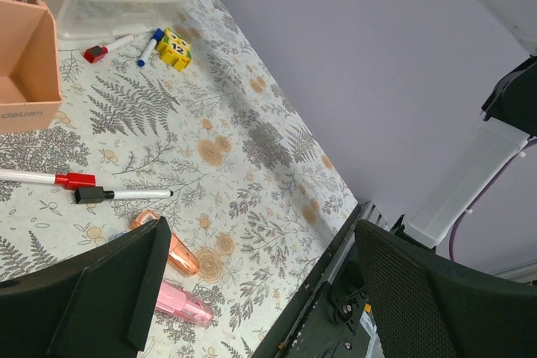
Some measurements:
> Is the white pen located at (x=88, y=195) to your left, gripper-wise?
Yes
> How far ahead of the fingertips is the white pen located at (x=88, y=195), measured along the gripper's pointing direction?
The white pen located at (x=88, y=195): 9.9 centimetres.
